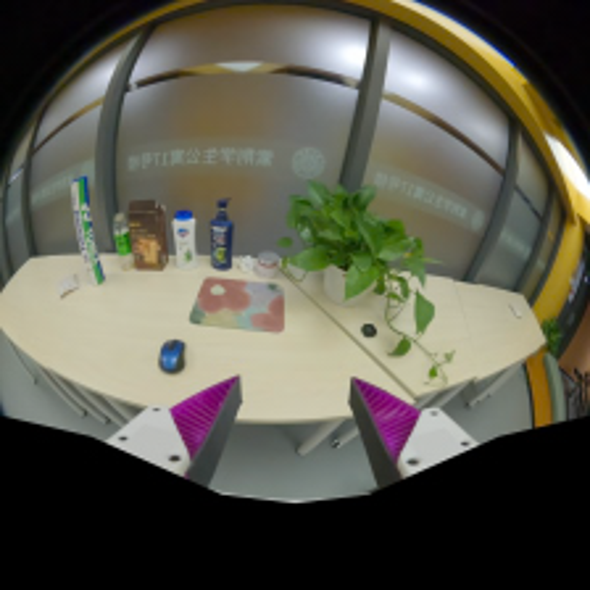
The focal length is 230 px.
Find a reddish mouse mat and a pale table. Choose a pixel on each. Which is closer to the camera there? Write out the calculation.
Reddish mouse mat: at (238, 306), depth ≈ 63.4 cm
Pale table: at (106, 343), depth ≈ 43.3 cm
Compare the depths: 43.3 < 63.4
Closer to the camera: pale table
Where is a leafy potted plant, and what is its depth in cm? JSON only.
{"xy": [356, 243], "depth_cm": 59.8}
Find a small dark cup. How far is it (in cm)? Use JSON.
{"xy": [269, 264], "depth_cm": 73.0}
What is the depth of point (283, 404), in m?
0.44
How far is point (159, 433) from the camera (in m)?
0.07
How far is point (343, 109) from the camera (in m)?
0.61
